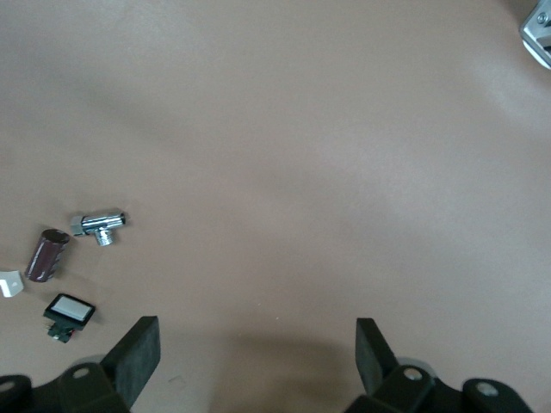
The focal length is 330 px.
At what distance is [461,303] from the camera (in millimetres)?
509

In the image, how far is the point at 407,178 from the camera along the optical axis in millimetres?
436

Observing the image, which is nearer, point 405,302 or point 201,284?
point 201,284

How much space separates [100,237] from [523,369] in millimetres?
699

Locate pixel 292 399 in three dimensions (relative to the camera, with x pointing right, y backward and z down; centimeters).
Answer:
(2.3, -53.4, 30.5)

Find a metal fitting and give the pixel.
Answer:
(99, 225)

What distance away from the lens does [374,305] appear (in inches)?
19.41

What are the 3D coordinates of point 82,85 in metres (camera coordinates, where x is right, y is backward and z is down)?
(-0.216, -0.364, -0.137)

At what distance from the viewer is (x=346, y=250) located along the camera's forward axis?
1.509ft

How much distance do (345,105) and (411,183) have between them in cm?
13.7

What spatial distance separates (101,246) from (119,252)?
0.075 ft

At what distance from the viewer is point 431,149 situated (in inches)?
16.81

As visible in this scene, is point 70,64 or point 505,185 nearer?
point 70,64

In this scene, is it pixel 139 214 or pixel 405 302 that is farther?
pixel 405 302

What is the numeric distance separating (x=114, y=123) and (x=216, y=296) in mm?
255

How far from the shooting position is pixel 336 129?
1.335ft

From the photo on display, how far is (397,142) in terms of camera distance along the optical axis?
0.42 m

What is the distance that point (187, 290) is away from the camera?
1.489 feet

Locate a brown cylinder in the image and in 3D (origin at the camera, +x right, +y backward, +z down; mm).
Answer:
[47, 254], at (-273, -392, 52)
